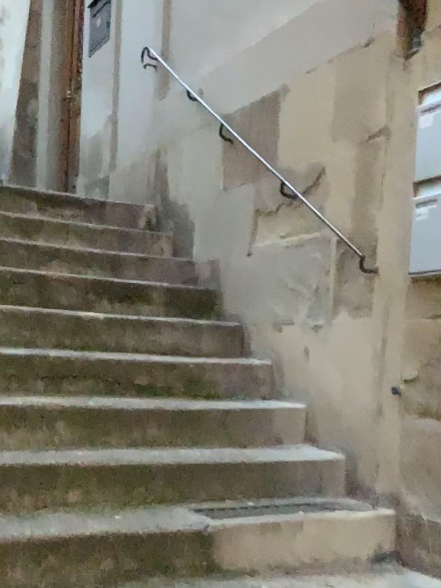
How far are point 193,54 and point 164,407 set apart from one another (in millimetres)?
2358

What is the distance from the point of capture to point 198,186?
477 centimetres

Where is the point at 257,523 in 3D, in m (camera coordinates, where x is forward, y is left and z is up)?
(2.77, -0.12, -0.71)

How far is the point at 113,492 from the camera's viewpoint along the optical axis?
9.16 ft

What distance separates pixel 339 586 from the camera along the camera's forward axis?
2.63 metres

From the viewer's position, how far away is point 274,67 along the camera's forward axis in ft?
13.5

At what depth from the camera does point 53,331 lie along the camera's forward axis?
12.2 feet

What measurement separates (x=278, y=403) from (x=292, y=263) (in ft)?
2.00

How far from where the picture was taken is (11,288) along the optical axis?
398 centimetres

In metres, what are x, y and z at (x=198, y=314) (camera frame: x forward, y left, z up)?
(4.25, 0.10, -0.09)

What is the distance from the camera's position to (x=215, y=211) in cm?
453

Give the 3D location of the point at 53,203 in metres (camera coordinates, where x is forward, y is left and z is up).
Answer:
(5.02, 0.91, 0.49)

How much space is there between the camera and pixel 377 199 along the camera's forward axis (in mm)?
3304

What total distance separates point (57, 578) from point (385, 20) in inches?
87.9

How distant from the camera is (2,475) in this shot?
2.72 m

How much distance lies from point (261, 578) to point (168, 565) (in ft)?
0.96
